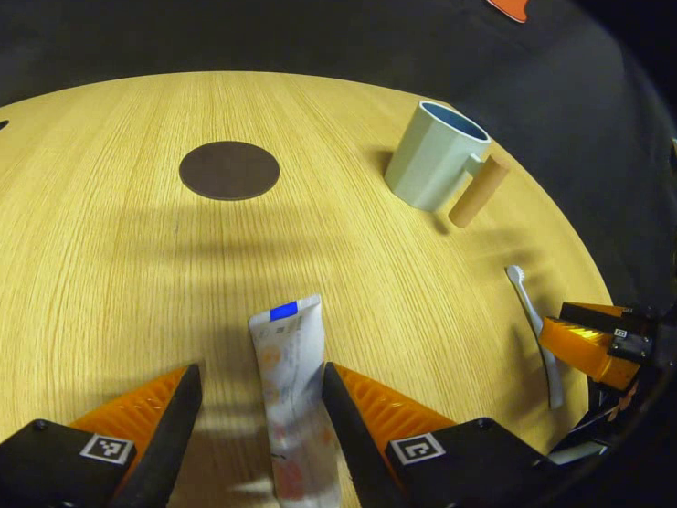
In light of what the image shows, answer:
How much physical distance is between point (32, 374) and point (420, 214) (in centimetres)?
35.5

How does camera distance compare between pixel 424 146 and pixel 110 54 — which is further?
pixel 110 54

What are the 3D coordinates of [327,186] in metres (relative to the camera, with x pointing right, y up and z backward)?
(-0.008, 0.071, -0.268)

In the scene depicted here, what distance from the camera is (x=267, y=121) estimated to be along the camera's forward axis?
1.053ft

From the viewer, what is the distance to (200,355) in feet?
0.47

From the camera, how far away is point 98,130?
0.23 metres

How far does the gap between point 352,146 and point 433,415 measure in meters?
0.32

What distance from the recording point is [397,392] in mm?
120

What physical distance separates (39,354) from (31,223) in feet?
0.44

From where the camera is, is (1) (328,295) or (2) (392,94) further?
(2) (392,94)

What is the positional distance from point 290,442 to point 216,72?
1.974ft

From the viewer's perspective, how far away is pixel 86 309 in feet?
0.42

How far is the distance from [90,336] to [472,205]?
30.5cm

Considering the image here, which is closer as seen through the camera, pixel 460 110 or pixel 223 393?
pixel 223 393

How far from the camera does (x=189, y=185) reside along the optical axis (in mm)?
215

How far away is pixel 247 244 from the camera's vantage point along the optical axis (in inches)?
7.91

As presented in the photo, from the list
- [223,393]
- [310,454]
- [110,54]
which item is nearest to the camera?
[310,454]

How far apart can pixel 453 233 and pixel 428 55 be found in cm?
51.1

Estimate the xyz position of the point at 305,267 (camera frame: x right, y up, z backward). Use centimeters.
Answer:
(-2.3, -1.1, -20.5)

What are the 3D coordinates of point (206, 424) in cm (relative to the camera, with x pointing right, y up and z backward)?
(-6.3, -10.6, -12.0)

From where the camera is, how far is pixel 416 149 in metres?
0.25

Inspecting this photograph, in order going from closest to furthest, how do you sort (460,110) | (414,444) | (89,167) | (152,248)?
(414,444) < (152,248) < (89,167) < (460,110)

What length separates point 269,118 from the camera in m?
0.33
